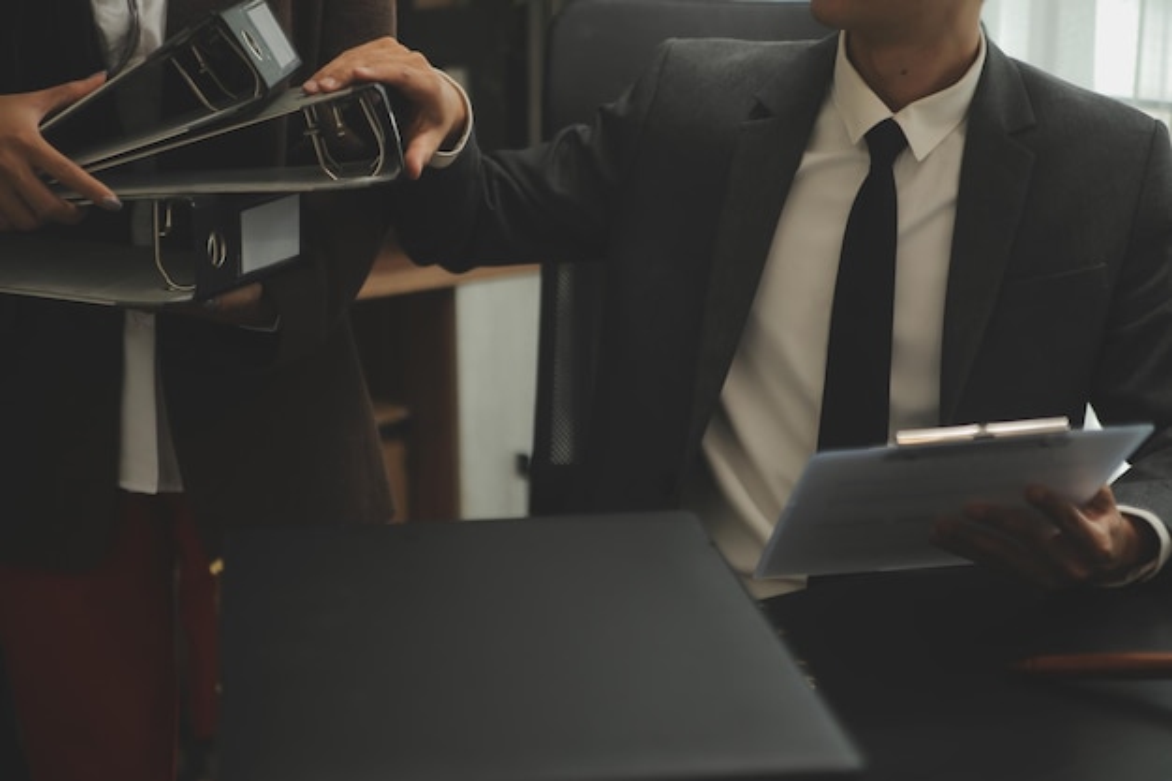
Tell me how wide the white dress shirt at x=805, y=300 is. (in meters) Round it.
Answer:
about 0.5 metres
real length of the clipboard metal clip? (in meters) Round it.
Answer:
about 0.1 metres
Please compare the suit lapel at x=757, y=212 and the clipboard metal clip and say which is nearer to the camera.
Answer:
the clipboard metal clip
